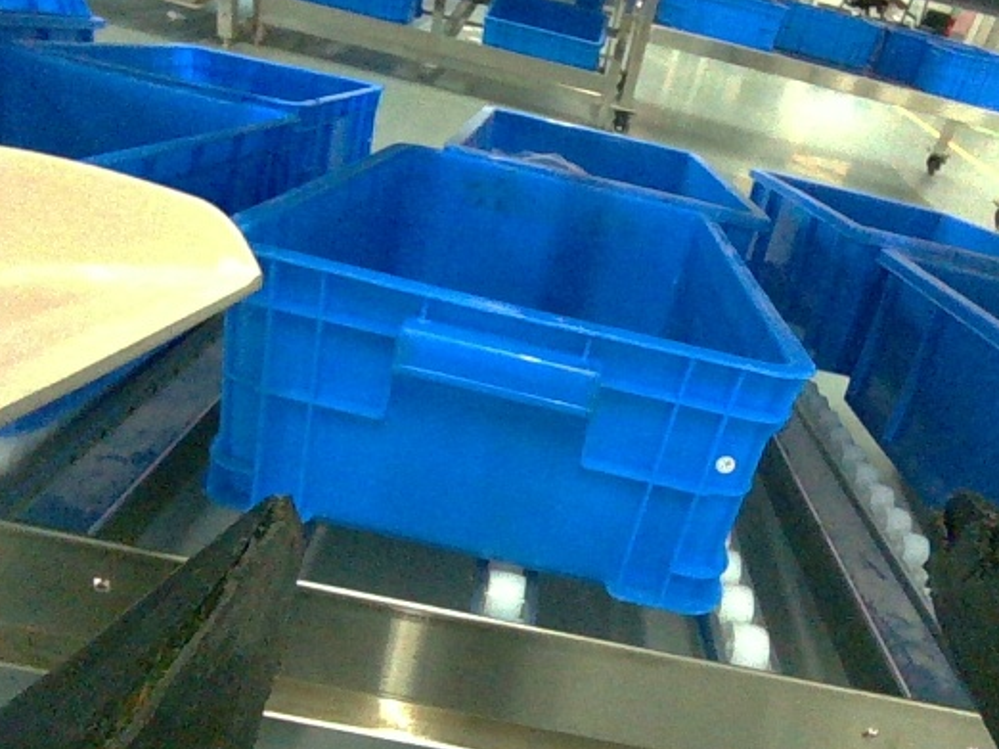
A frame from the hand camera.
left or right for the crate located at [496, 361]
left
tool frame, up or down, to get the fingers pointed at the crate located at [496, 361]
down
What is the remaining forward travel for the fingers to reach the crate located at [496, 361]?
23.9 centimeters
